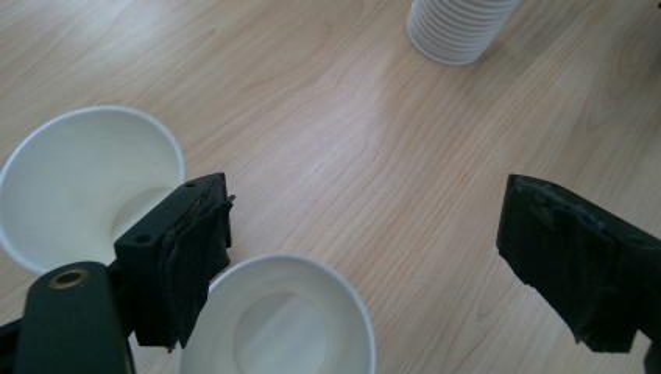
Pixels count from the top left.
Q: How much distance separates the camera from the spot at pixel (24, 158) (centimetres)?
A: 13.9 cm.
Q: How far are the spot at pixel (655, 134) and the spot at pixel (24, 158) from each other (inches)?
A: 16.8 in.
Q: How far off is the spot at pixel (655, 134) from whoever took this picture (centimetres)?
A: 28.3 cm.
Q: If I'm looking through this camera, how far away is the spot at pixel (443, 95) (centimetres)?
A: 27.2 cm.
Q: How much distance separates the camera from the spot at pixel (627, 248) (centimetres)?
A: 6.2 cm.
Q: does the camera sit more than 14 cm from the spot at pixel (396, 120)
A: Yes.
